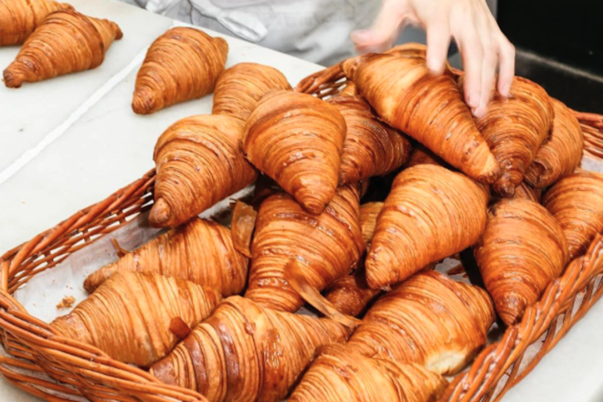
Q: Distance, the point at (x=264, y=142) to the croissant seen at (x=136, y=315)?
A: approx. 182 mm
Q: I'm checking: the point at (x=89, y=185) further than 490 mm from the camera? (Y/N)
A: Y
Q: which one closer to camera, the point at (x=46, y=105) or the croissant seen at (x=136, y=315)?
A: the croissant seen at (x=136, y=315)
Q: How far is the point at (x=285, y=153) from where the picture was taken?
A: approx. 919 mm
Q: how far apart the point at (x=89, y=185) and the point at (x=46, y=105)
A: approx. 158 mm
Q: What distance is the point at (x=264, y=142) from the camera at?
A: approx. 935 mm
